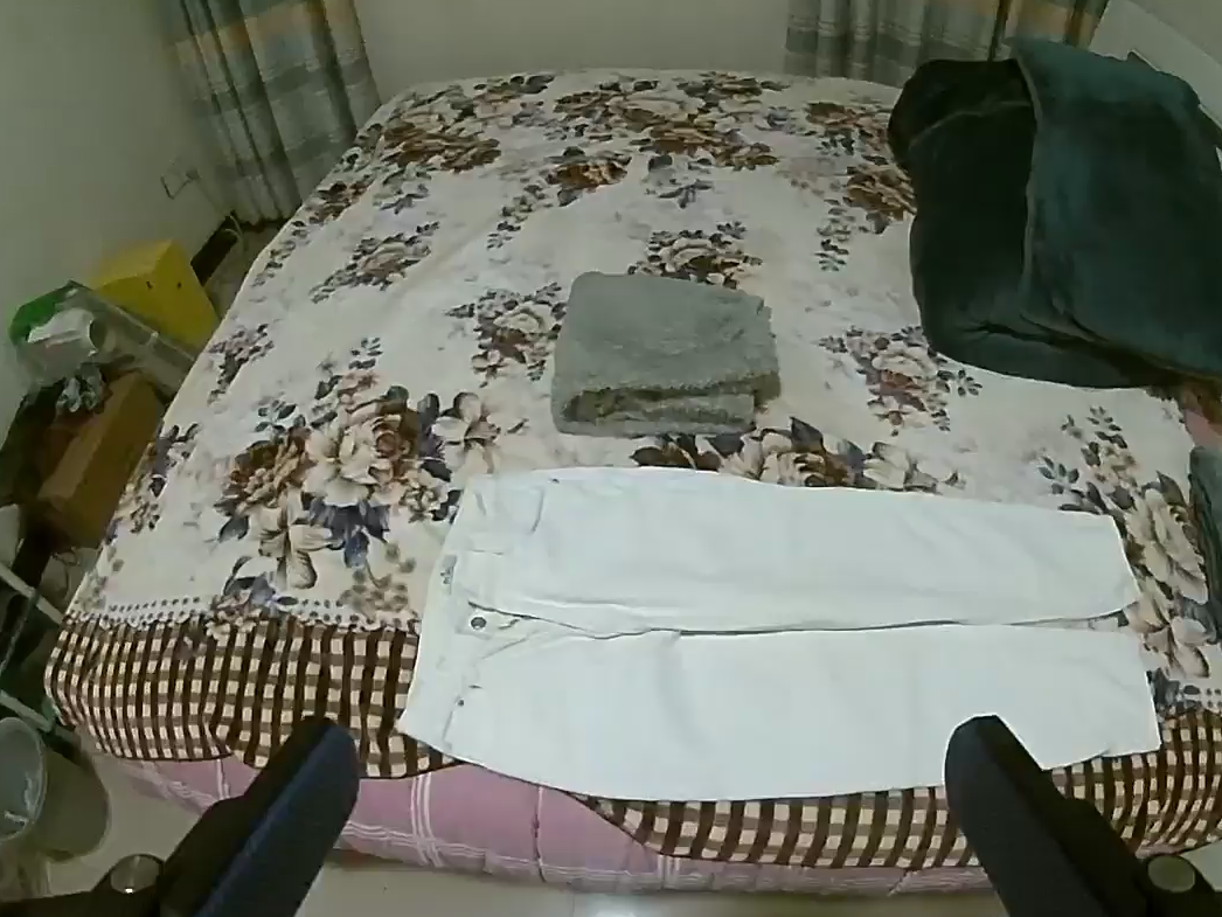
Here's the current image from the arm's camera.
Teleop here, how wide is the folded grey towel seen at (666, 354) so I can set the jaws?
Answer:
Around 298 mm across.
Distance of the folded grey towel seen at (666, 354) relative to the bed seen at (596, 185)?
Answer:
I'd say 604 mm.
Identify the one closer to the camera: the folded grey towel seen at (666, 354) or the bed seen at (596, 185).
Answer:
It's the folded grey towel.
